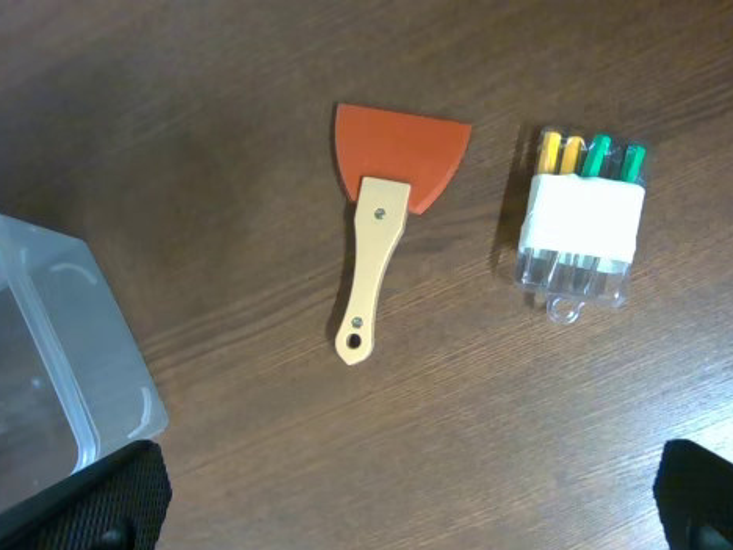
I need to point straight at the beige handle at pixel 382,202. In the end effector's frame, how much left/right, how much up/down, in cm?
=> left 1.6 cm / down 2.6 cm
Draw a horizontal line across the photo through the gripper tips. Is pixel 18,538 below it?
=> yes
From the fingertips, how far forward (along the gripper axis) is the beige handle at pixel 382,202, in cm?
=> 27.2 cm
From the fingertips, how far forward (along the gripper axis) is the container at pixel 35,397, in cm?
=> 24.3 cm
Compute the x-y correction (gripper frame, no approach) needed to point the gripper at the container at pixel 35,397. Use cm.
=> left 28.7 cm / down 17.2 cm
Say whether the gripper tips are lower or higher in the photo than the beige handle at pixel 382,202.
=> lower
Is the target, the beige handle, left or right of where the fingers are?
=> left
